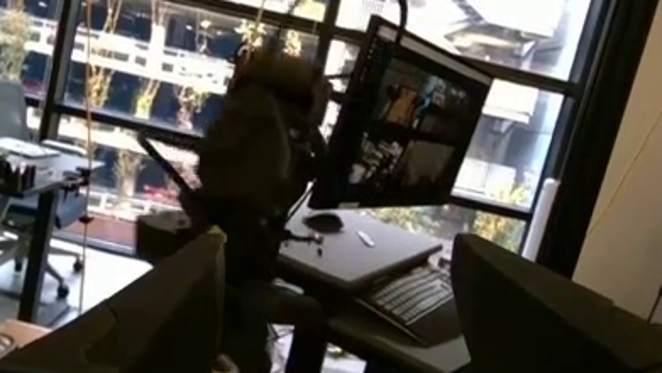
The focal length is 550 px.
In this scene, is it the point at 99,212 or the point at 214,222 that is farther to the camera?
the point at 99,212

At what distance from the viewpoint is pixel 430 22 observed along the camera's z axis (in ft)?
10.801

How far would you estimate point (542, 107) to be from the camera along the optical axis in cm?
354.0

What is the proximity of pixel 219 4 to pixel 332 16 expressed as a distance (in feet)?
2.190

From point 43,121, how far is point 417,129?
8.868 ft

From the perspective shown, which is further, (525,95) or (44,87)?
(525,95)

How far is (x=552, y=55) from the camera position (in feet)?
11.222

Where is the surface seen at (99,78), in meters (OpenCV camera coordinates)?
(-1.385, -0.640, 3.137)

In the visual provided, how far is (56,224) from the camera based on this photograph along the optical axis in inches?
88.36

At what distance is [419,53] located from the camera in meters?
1.088

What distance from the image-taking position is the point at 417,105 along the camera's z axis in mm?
1166

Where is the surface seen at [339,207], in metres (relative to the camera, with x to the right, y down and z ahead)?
(0.014, 0.041, 1.088)

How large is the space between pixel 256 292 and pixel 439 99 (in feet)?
3.049

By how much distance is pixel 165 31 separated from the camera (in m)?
3.126

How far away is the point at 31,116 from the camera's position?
10.206 feet

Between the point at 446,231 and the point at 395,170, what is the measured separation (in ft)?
8.169

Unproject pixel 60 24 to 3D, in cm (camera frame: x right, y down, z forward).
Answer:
(-158.7, -94.5, 303.9)

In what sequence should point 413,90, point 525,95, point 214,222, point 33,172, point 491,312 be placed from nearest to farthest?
1. point 491,312
2. point 214,222
3. point 413,90
4. point 33,172
5. point 525,95

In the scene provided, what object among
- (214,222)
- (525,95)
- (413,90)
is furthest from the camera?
(525,95)

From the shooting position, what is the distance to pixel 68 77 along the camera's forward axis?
311.4cm

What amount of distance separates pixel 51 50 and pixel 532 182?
10.080ft

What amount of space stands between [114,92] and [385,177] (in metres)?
2.491
